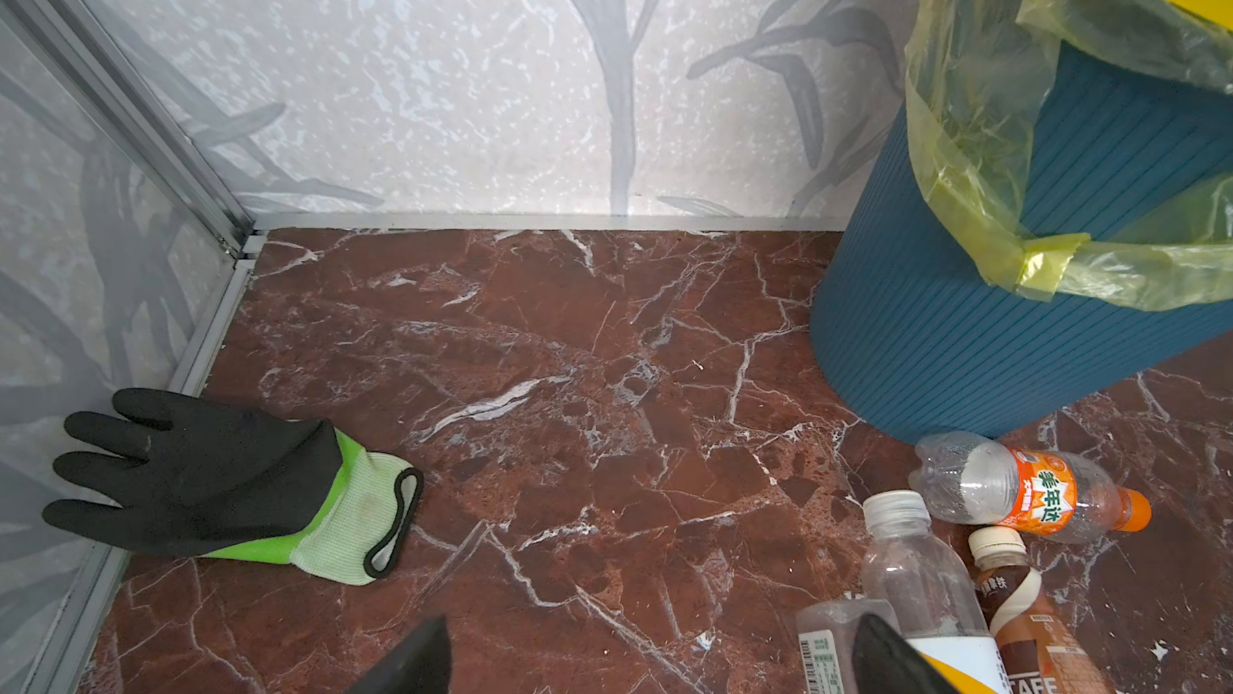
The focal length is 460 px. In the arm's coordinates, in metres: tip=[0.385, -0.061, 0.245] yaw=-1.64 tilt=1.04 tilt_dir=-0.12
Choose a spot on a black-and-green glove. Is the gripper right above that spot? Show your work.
Black-and-green glove: pixel (241, 484)
Going straight down, the gripper lands at: (617, 684)
Offset right in the picture ≈ -0.258 m
Offset up in the picture ≈ 0.109 m
Picture right, in the arm's axes = (cos(yaw), sin(yaw)) = (cos(-1.64), sin(-1.64)) = (-0.069, -0.998)
Picture up, in the arm's axes = (-sin(yaw), cos(yaw)) = (0.998, -0.069)
Move = offset right × picture right + offset up × picture up = -0.258 × (-0.069, -0.998) + 0.109 × (0.998, -0.069) = (0.127, 0.250) m
New position = tip + move = (0.385, -0.061) + (0.127, 0.250) = (0.512, 0.189) m
Length of the move = √(0.127² + 0.250²) = 0.280 m
Lined up (within 0.02 m)? 0.280 ≥ 0.02, so no
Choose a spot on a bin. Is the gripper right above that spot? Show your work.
Bin: pixel (939, 353)
Going straight down, the gripper lands at: (617, 684)
Offset right in the picture ≈ 0.203 m
Offset up in the picture ≈ 0.169 m
Picture right, in the arm's axes = (cos(yaw), sin(yaw)) = (cos(-1.64), sin(-1.64)) = (-0.069, -0.998)
Picture up, in the arm's axes = (-sin(yaw), cos(yaw)) = (0.998, -0.069)
Move = offset right × picture right + offset up × picture up = 0.203 × (-0.069, -0.998) + 0.169 × (0.998, -0.069) = (0.155, -0.214) m
New position = tip + move = (0.385, -0.061) + (0.155, -0.214) = (0.540, -0.275) m
Length of the move = √(0.155² + (-0.214)²) = 0.264 m
Lined up (within 0.02 m)? 0.264 ≥ 0.02, so no
